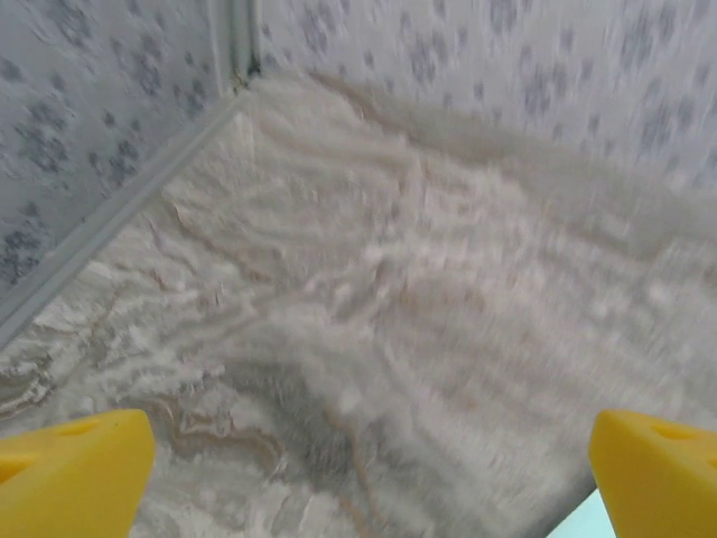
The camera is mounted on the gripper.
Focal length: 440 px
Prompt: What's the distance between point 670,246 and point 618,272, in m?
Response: Approximately 0.067 m

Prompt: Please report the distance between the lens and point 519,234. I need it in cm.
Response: Approximately 33.8 cm

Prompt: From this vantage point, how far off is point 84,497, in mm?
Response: Approximately 73 mm

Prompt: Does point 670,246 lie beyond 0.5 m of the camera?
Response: No

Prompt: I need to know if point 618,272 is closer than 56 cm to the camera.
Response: Yes

